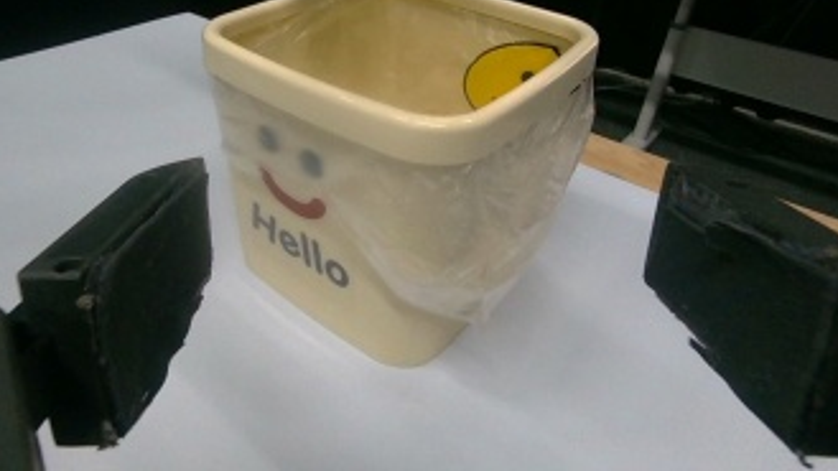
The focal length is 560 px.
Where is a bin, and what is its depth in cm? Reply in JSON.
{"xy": [403, 82], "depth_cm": 37.7}
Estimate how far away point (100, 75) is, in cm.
55.5
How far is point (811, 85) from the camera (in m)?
1.556
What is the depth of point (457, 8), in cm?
33.8
